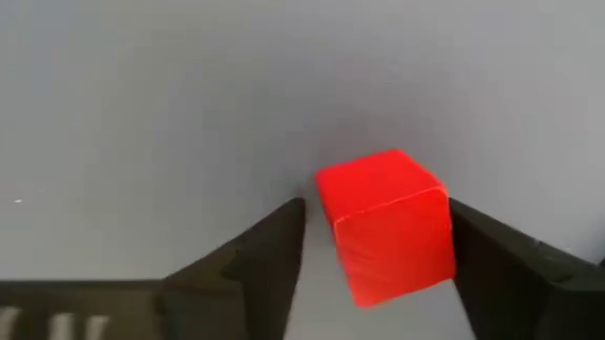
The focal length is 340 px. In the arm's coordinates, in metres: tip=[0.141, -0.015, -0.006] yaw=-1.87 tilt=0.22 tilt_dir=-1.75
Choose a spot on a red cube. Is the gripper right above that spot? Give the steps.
Red cube: pixel (388, 224)
Going straight down, the gripper lands at: (369, 210)
Error right in the image ≈ -0.006 m (as if seen from straight overhead; perspective puts the point's pixel right of the landing spot)
Error up in the image ≈ 0.012 m (as if seen from straight overhead; perspective puts the point's pixel below the landing spot)
Image right, in the arm's axes = (cos(yaw), sin(yaw)) = (cos(-1.87), sin(-1.87)) = (-0.295, -0.956)
Image up, in the arm's axes = (-sin(yaw), cos(yaw)) = (0.956, -0.295)
Move = error right × image right + error up × image up = -0.006 × (-0.295, -0.956) + 0.012 × (0.956, -0.295) = (0.013, 0.002) m
Target = tip + move = (0.141, -0.015) + (0.013, 0.002) = (0.154, -0.013) m
Length of the move = √(0.013² + 0.002²) = 0.013 m
Lined up (within 0.02 m)? 0.013 < 0.02, so yes
